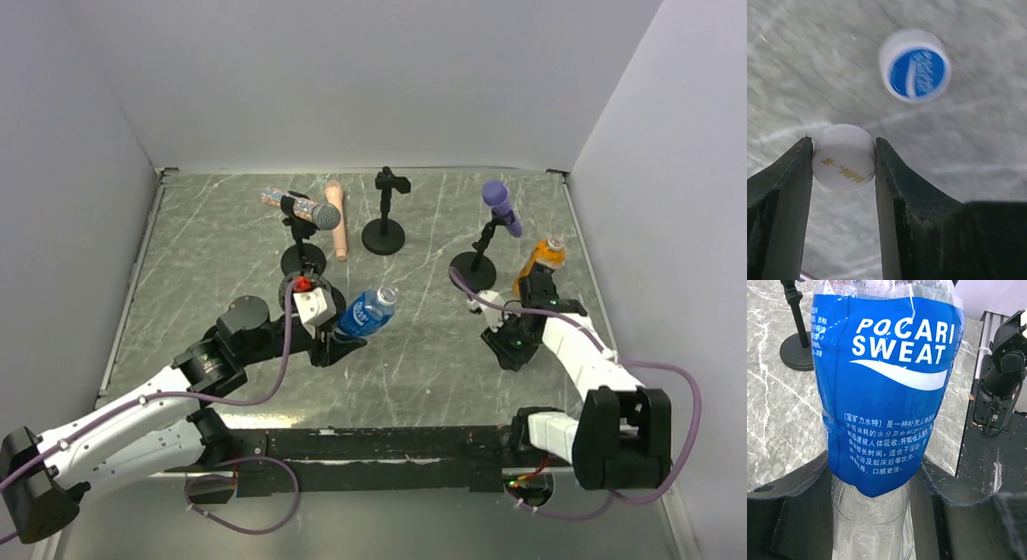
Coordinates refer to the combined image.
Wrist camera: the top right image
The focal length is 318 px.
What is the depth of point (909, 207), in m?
0.070
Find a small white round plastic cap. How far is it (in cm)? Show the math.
Location: (845, 160)
Opposite edges: (843, 123), (843, 190)
Size in pixels = 190 - 123 = 67 px
Real size: about 3.2 cm
Depth = focal length * real size / size in pixels = 318 * 3.2 / 67 = 15.2 cm
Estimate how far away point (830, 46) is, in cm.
14.7
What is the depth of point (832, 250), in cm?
23.5
